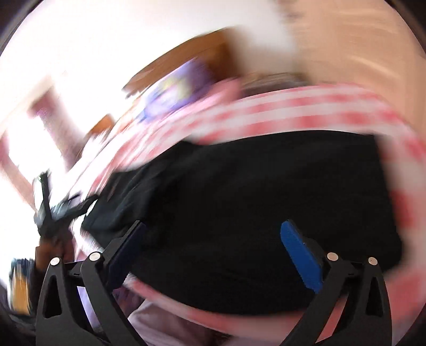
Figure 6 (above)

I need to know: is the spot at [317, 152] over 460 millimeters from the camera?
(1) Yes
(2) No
(2) No
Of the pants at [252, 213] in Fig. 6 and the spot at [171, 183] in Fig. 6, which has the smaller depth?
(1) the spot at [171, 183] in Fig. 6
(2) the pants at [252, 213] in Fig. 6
(2) the pants at [252, 213] in Fig. 6
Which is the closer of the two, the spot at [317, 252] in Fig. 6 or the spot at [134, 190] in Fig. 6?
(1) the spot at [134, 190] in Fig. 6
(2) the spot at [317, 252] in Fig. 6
(2) the spot at [317, 252] in Fig. 6
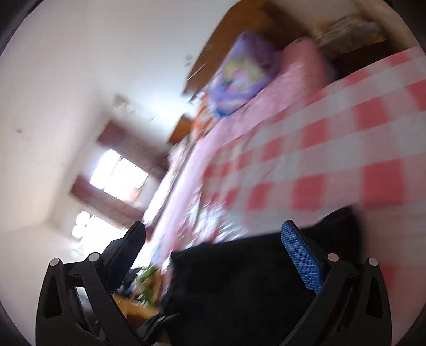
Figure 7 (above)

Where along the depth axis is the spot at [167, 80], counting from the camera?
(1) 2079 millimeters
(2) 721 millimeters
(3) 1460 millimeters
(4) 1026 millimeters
(1) 2079 millimeters
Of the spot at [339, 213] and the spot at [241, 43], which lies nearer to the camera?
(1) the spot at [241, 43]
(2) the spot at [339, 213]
(2) the spot at [339, 213]
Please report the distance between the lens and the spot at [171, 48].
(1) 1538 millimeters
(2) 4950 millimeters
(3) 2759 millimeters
(1) 1538 millimeters
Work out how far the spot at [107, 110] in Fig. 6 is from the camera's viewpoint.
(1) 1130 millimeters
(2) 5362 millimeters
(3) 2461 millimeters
(3) 2461 millimeters
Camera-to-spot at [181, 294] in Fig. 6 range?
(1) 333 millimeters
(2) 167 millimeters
(2) 167 millimeters
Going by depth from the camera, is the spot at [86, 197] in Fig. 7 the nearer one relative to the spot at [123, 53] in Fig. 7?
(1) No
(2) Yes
(1) No
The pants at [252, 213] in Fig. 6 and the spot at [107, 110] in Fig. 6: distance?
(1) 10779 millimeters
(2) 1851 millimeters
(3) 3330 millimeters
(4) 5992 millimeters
(3) 3330 millimeters
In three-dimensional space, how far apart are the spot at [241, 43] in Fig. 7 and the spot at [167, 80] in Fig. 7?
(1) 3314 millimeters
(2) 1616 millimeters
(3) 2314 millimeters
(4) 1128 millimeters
(2) 1616 millimeters
